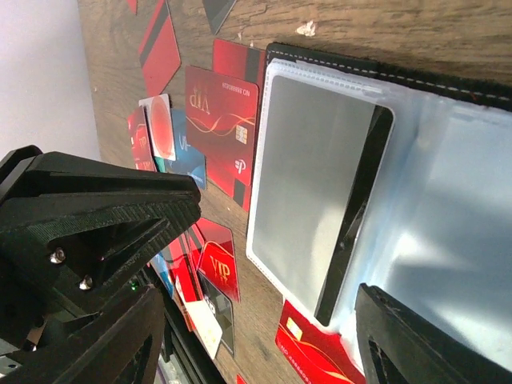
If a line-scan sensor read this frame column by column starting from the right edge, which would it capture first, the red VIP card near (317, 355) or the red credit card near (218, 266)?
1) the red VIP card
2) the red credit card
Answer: 1)
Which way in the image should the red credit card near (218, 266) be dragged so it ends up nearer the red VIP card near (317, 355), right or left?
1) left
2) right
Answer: 2)
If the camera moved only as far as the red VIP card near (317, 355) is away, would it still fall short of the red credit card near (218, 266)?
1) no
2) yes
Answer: 2)
